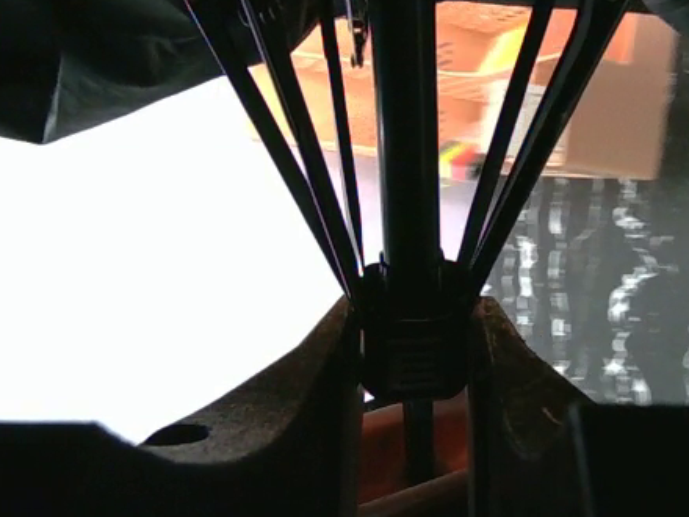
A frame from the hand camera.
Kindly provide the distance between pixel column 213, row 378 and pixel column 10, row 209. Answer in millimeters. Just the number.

252

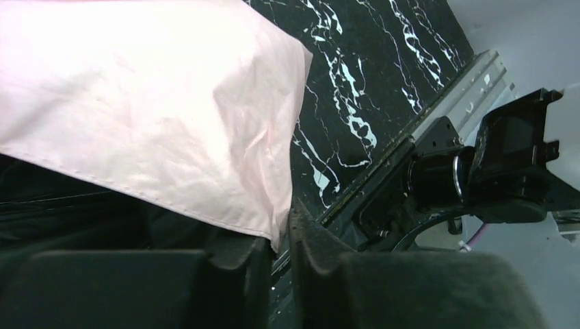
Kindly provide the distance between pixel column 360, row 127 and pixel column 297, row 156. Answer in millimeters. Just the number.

85

